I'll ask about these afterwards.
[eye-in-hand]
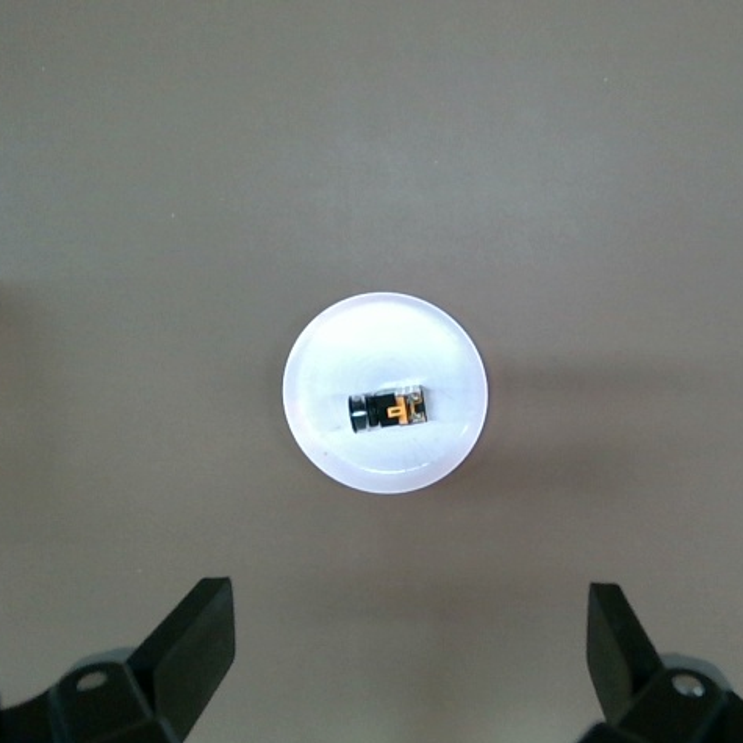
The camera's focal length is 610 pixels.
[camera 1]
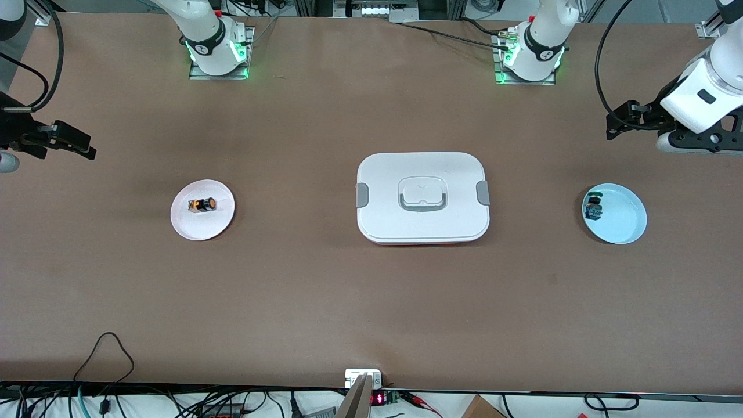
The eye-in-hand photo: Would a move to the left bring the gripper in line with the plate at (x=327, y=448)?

Yes

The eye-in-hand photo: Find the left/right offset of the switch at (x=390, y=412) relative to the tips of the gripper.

Left by 0.043 metres

